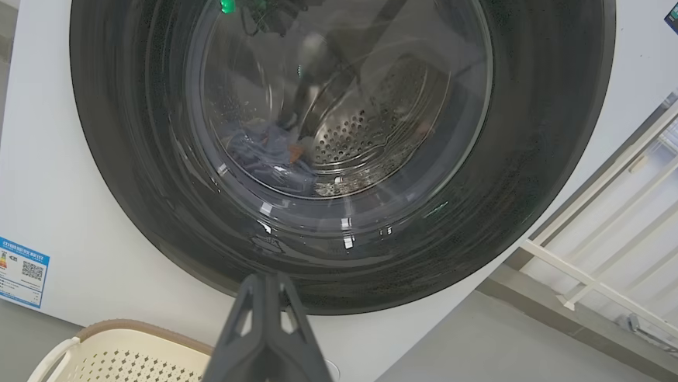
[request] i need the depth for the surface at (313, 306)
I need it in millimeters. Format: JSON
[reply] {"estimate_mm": 427}
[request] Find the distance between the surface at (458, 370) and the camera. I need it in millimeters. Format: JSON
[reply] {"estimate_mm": 931}
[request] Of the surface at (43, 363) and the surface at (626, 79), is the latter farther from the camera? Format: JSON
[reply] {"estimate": true}
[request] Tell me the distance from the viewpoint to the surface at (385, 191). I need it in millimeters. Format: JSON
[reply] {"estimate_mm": 438}
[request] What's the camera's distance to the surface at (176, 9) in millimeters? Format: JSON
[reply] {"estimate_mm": 311}
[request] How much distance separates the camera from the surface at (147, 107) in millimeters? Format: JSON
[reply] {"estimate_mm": 330}
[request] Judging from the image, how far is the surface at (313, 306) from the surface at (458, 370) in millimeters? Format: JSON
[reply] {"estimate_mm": 664}
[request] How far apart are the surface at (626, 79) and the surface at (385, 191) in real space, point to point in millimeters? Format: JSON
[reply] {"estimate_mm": 251}
